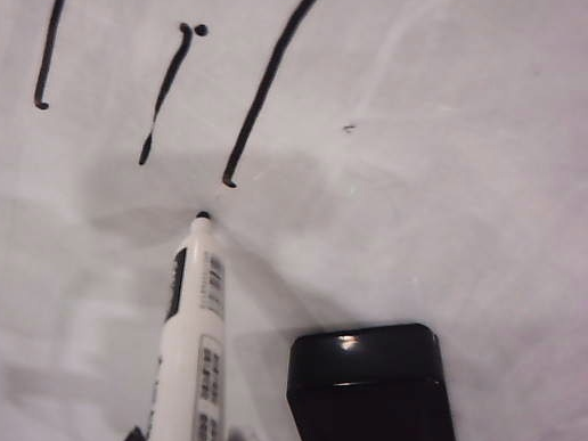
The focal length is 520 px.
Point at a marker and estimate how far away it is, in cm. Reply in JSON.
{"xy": [190, 370], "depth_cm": 10.4}
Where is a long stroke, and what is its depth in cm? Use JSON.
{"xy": [269, 80], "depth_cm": 14.5}
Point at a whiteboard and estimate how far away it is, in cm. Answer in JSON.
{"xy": [451, 143], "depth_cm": 14.2}
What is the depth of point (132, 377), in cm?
21.8
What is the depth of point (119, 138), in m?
0.164
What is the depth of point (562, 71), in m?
0.128
